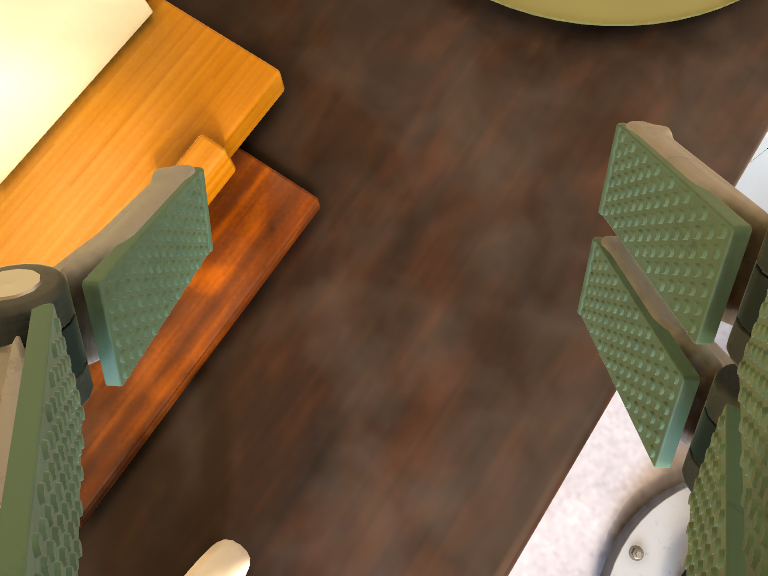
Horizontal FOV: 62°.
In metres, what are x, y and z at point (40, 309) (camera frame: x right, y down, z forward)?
(-0.062, 0.004, 0.116)

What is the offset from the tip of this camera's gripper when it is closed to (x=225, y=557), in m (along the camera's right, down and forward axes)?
(-0.061, 0.109, 0.052)

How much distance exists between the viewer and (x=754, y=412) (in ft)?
0.318

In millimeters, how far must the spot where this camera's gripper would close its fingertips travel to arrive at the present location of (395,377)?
149

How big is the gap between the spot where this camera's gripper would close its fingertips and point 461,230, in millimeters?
161

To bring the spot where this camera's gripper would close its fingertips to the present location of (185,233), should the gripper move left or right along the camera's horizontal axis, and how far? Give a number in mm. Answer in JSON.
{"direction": "left", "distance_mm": 57}

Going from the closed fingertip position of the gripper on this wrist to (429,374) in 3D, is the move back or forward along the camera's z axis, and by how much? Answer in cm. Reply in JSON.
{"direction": "forward", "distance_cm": 13.8}

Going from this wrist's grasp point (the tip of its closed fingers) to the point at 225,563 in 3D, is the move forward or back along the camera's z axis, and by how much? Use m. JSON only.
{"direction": "forward", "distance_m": 0.050}

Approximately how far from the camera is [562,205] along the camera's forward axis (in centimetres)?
33.4

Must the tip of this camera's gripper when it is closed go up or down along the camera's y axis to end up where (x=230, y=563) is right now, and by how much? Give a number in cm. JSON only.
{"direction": "down", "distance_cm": 11.0}

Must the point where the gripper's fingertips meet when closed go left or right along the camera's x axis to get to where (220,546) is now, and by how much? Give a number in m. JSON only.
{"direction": "left", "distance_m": 0.064}

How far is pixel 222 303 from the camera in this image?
0.310 meters

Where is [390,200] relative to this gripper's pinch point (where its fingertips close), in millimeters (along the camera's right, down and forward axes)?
(-1, -33, 160)

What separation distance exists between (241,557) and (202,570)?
1.8cm

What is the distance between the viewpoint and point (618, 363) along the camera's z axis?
0.552 ft

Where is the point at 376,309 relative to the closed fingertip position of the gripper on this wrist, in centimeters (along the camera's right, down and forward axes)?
(-0.8, 2.4, 14.6)

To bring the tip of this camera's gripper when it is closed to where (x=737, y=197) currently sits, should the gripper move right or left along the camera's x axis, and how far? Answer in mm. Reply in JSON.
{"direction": "right", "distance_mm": 65}

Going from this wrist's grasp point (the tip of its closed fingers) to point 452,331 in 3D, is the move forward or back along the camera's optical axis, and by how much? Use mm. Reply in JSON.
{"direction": "forward", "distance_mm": 143}
